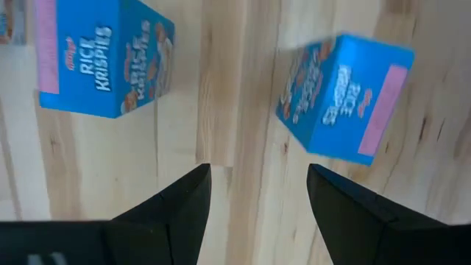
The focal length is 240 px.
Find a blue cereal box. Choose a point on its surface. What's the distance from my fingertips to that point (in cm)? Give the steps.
Where the fingertips would meet: pixel (261, 174), depth ≈ 10.9 cm
Blue cereal box: pixel (349, 71), depth ≈ 13.3 cm
Ahead = object depth − fingertip depth = 13.3 − 10.9 = 2.4 cm
Right of the fingertips ≈ 5.2 cm
Down from the fingertips ≈ -5.4 cm
Distance = √(ahead² + right² + down²) = √(2.4² + 5.2² + (-5.4)²) = 7.9 cm
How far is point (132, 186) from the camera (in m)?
0.29
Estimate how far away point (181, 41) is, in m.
0.24
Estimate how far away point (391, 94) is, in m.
0.14
